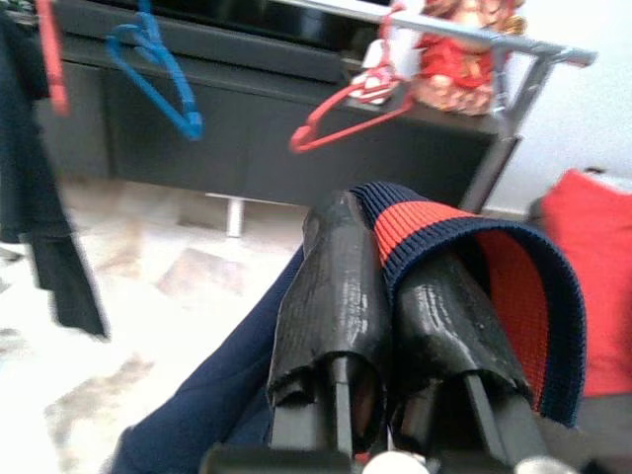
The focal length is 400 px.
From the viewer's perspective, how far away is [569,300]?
68 mm

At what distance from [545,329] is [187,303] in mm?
1159

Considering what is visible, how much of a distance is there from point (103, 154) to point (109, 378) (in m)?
0.582

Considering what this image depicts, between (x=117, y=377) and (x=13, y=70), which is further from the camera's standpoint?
(x=117, y=377)

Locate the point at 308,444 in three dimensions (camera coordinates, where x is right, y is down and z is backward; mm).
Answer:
(-2, 34, -63)

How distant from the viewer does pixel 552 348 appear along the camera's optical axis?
0.232 ft

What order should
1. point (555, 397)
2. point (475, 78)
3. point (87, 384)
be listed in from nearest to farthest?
point (555, 397) → point (87, 384) → point (475, 78)

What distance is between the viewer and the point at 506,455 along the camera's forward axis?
0.061 meters

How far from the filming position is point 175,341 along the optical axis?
40.58 inches

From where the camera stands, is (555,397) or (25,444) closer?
(555,397)

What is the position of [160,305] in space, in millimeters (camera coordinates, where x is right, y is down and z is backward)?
(-441, 206, -1113)

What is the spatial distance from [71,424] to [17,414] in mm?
113

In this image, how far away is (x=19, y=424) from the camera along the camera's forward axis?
32.19 inches

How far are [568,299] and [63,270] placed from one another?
0.824 meters

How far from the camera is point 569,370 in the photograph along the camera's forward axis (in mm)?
69

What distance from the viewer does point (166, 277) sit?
120.2 centimetres

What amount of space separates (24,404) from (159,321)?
32.5 centimetres

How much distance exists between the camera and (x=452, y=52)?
3.855 feet

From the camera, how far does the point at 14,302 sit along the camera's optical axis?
1032 millimetres

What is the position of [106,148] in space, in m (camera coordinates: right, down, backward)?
(-0.573, -0.224, -1.074)

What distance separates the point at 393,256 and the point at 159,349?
1069 mm

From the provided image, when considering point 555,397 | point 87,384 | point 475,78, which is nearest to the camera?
point 555,397
